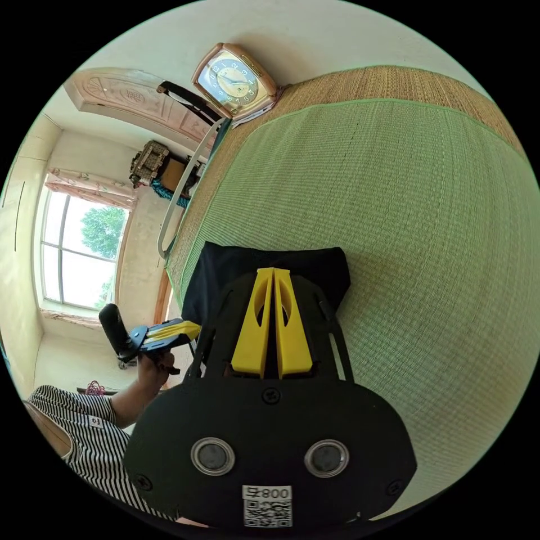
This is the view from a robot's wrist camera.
Is the camera closer to pixel <406, 318> than to pixel <287, 240>? Return a boolean.
True
distance camera pixel <166, 201>
Answer in centimetres.
195.7 centimetres.
Let me know the depth of pixel <232, 356>. Answer in centimetres.
6.2 centimetres.
What's the depth of pixel <269, 181> in this frame in centimetres?
29.2 centimetres.
Range to pixel <376, 370> in centimetres?
12.9 centimetres.
distance camera pixel <363, 265>
Answer in centimetres.
16.2 centimetres.
